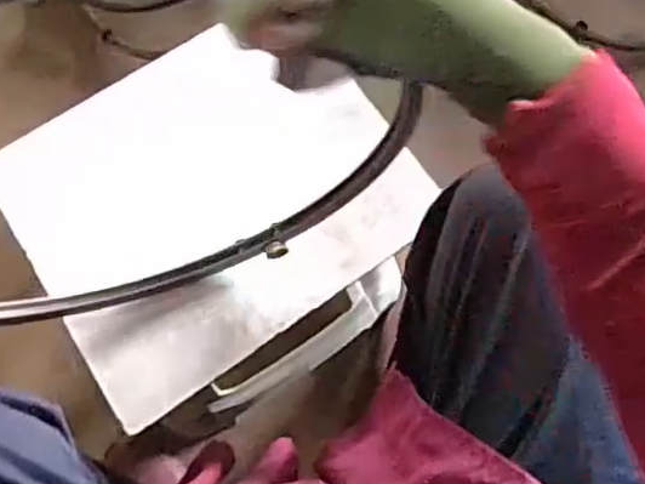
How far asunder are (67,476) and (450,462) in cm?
24.8

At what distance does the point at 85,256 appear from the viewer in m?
0.656

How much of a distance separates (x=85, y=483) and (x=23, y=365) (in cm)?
45.6

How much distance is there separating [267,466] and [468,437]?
0.325 meters

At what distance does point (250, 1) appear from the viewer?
0.947ft

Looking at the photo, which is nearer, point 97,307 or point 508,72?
point 508,72

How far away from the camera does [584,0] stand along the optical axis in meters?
1.030

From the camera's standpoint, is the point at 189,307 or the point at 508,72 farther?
the point at 189,307

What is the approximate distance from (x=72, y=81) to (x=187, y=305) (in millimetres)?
554

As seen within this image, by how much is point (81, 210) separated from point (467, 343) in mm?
377

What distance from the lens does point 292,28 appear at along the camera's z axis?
30.2 cm

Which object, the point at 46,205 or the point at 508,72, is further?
the point at 46,205

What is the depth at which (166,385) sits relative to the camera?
604 mm

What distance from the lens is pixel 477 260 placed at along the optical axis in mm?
486

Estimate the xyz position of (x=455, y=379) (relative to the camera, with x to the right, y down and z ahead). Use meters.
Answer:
(0.090, 0.090, 0.494)

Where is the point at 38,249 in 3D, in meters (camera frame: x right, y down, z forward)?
(-0.244, 0.003, 0.649)

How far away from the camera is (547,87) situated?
0.268 m

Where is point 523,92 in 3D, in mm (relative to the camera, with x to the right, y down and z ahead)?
(79, -59, 272)

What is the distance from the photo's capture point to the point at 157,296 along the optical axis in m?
0.615

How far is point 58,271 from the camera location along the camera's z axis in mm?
645

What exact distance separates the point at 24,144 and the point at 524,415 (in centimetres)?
50.0
